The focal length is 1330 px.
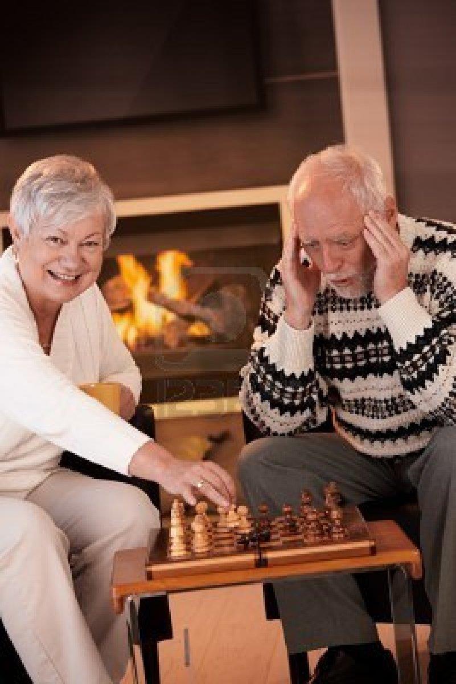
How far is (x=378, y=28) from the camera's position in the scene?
471cm

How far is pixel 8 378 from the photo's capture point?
2.41 m

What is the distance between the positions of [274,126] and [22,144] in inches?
37.0

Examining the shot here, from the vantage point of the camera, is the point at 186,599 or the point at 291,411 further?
the point at 291,411

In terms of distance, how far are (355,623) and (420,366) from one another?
1.62 ft

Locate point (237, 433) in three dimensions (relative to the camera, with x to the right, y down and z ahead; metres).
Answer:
(0.03, 0.34, 4.92)

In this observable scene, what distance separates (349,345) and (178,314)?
7.26 ft

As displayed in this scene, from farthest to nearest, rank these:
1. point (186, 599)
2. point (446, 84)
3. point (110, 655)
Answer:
point (446, 84)
point (110, 655)
point (186, 599)

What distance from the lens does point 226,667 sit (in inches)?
109

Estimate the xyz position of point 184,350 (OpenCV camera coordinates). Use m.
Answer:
(-0.16, 0.03, 4.89)

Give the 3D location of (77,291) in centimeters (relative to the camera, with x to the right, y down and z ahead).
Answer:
(-30, -10, 261)

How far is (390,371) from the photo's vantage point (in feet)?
8.77

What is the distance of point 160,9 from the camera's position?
4.85m

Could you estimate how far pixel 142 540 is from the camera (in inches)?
97.1

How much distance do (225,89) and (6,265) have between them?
234cm

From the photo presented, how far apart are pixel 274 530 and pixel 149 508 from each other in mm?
434

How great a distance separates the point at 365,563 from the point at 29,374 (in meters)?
0.74

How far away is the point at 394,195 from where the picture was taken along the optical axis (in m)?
4.76

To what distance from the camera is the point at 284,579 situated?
197 cm

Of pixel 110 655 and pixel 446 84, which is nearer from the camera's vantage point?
pixel 110 655

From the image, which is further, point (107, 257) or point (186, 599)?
point (107, 257)

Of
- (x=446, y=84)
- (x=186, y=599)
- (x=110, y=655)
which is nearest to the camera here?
(x=186, y=599)

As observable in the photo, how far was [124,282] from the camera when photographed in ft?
16.0
